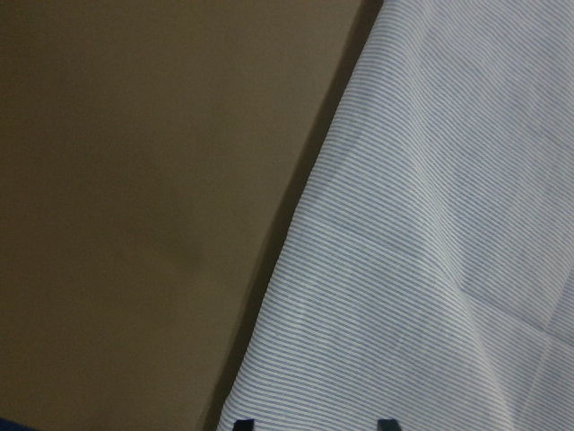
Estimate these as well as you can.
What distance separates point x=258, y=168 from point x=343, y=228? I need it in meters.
0.058
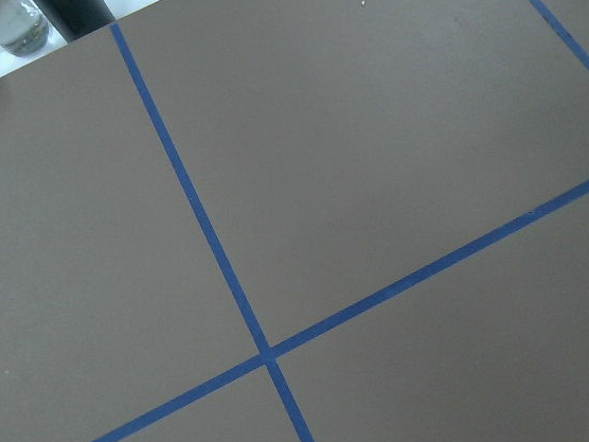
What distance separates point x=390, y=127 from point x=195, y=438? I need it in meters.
0.334
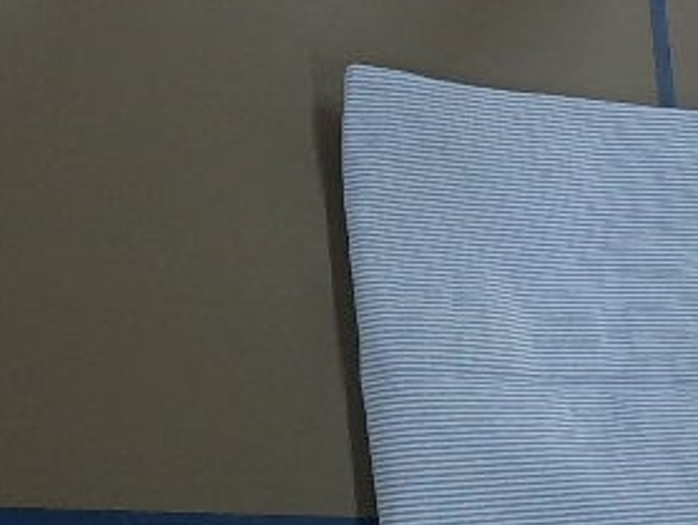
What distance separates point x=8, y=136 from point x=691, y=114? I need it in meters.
0.324
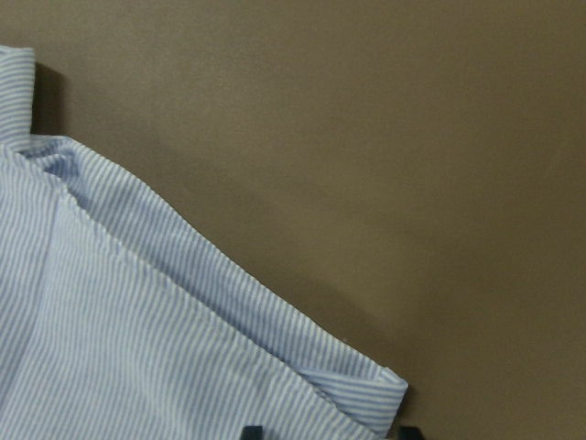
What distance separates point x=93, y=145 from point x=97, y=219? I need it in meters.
0.038
